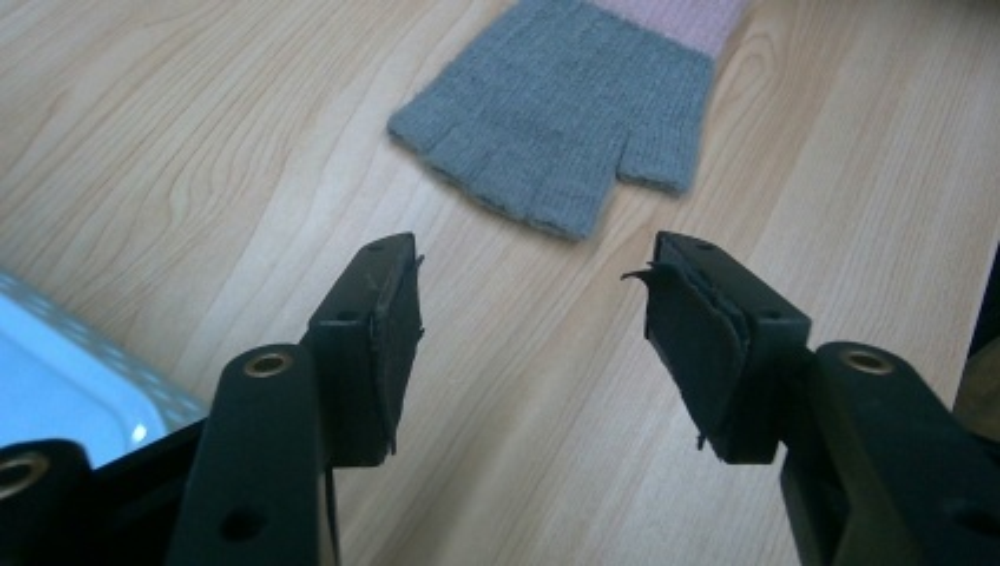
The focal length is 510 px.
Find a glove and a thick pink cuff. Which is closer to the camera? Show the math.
Glove: at (560, 109), depth ~ 21.2 cm
Thick pink cuff: at (711, 29), depth ~ 23.7 cm
Compare the depths: 21.2 < 23.7
Closer: glove
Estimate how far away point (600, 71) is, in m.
0.223
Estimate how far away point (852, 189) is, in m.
0.208
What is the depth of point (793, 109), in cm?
22.1
